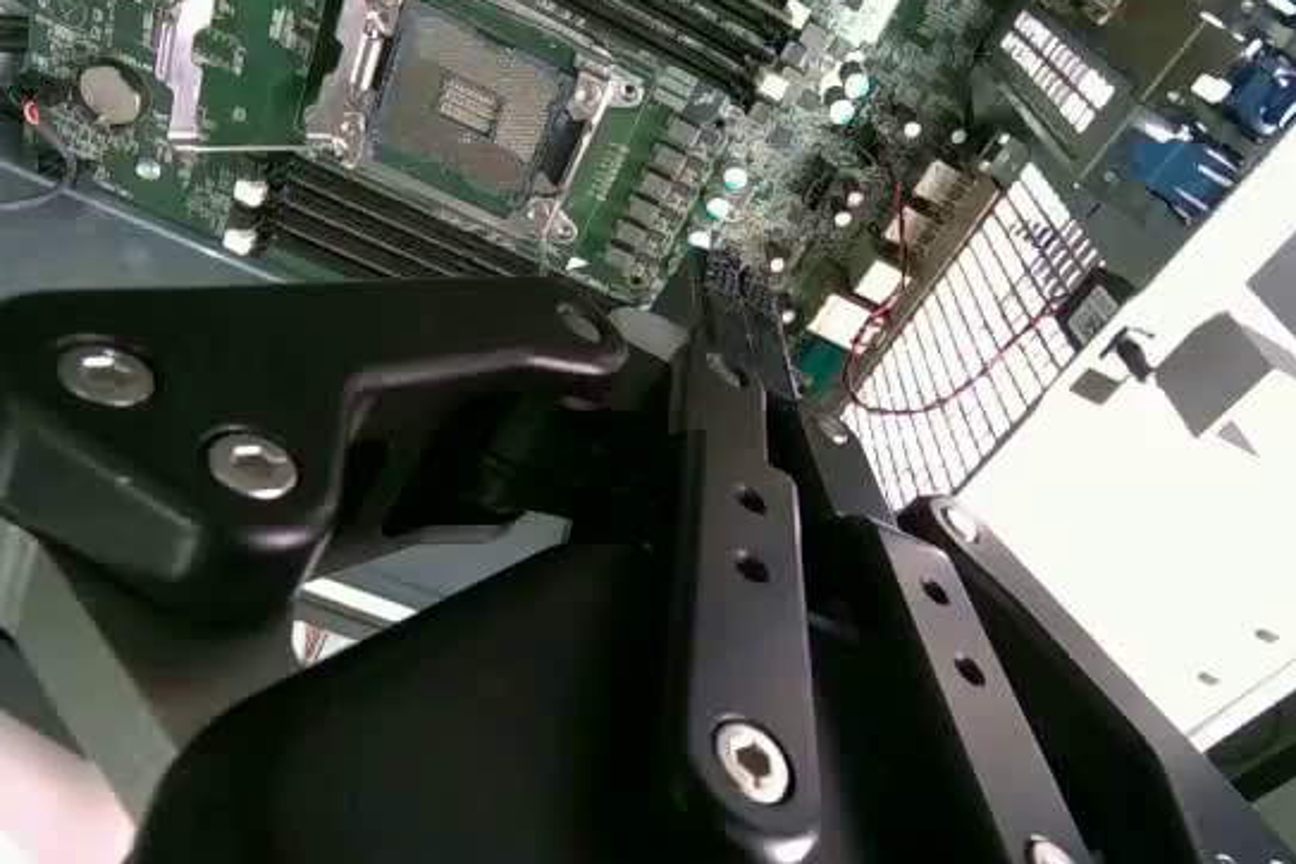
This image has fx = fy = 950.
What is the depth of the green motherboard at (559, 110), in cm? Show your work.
Physical span ≈ 31.9 cm
Edge pixels: (44, 110), (965, 110)
Span in the image = 965 - 44 = 921 px
Distance = focal length × physical span / span in the image = 950 × 31.9 / 921 = 32.9 cm
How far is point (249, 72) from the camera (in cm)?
32.0
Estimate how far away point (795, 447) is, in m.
0.126
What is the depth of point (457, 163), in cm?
33.4
